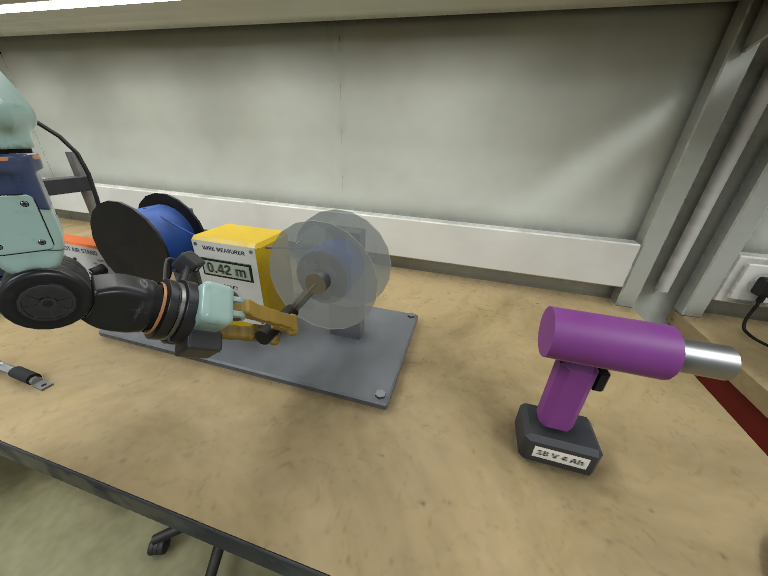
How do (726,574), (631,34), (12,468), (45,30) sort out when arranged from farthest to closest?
1. (12,468)
2. (45,30)
3. (631,34)
4. (726,574)

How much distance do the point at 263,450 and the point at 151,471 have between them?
12.2cm

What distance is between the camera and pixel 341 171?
0.841 metres

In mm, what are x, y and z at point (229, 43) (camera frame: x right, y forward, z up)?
(-401, 780, 635)

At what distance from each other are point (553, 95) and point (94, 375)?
1.007m

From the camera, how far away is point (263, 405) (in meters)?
0.438

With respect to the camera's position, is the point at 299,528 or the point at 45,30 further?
the point at 45,30

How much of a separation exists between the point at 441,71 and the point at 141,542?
1.632 m

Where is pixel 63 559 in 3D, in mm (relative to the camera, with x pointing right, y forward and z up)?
(-992, 929, -840)

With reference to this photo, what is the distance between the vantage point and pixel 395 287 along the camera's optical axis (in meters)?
0.797

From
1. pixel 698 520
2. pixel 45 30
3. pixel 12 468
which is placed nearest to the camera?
pixel 698 520

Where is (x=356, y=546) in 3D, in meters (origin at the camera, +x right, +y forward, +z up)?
(-0.027, 0.293, -0.252)

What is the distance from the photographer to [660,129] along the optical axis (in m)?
0.622

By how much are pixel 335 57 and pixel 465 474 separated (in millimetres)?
889

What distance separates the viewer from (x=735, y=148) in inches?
22.85

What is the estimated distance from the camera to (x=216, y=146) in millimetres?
916

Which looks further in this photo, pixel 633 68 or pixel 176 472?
pixel 633 68

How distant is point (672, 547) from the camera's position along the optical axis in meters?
0.302

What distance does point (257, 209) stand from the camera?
92.2 cm

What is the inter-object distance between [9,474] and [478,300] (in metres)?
1.840

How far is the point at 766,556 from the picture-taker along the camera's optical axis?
0.299 meters

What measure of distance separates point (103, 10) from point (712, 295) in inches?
60.90

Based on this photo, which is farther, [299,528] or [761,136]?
[761,136]
